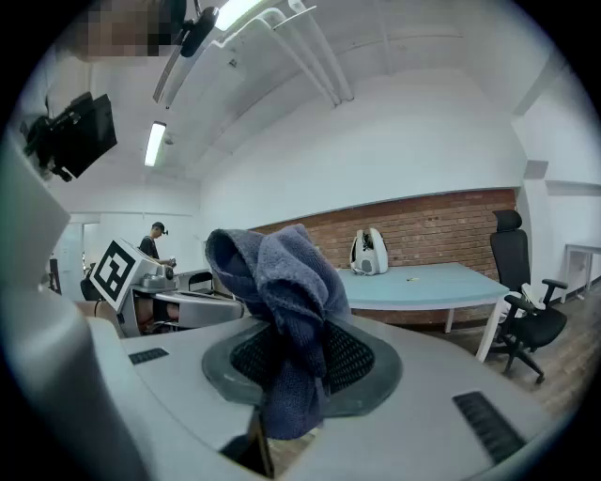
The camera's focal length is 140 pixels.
depth check: point (428, 251) vs point (342, 353), which is farther Answer: Point (428, 251)
depth check: point (254, 131) vs point (371, 164), which is farther Answer: Point (254, 131)
depth check: point (317, 170) vs point (208, 192), which is farther Answer: Point (208, 192)
Work out how far point (323, 115) is from the camera's viewpoint. Answer: Approx. 1.48 m
